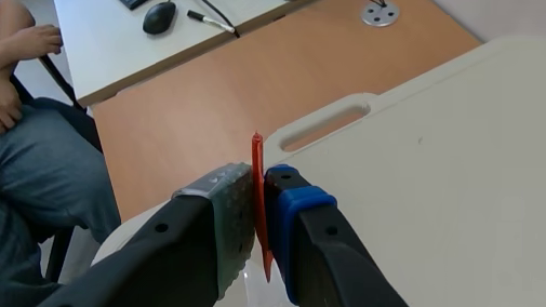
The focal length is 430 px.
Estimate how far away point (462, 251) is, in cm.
34.6
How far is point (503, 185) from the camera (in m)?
0.37
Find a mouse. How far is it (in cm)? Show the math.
Location: (158, 21)
Endpoints: (145, 18), (173, 18)
Apparent size = 173 - 145 = 28 px
Real size ≈ 6.0 cm
Distance = focal length · real size / apparent size = 430 · 6.0 / 28 = 92.1 cm
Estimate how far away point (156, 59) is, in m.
0.88
